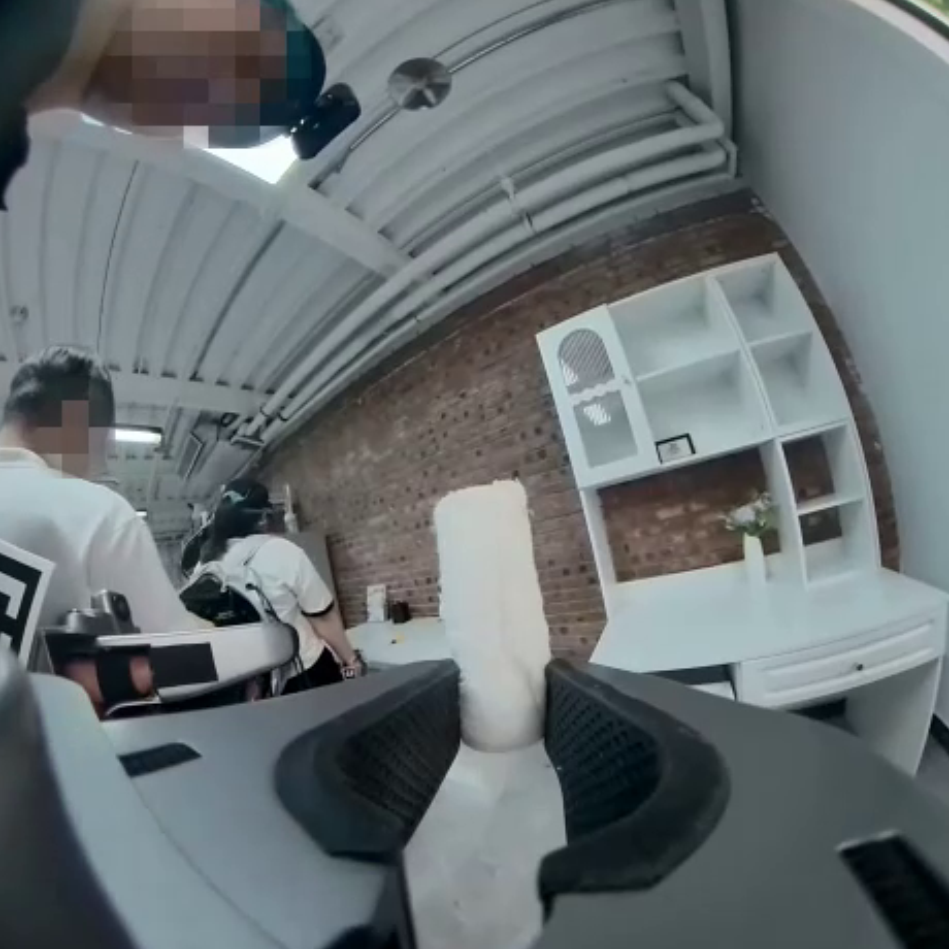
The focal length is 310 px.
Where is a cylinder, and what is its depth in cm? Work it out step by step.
Location: (489, 605)
Edge pixels: (443, 625), (543, 609)
Size in pixels = sqrt((543 - 443)^2 + (625 - 609)^2) = 101 px
True size: about 3.6 cm
Depth = focal length * true size / size in pixels = 310 * 3.6 / 101 = 11.0 cm
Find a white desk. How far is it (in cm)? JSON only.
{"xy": [780, 601], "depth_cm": 77.8}
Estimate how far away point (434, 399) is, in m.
1.819
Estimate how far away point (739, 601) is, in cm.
88.9
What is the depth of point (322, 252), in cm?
136.1
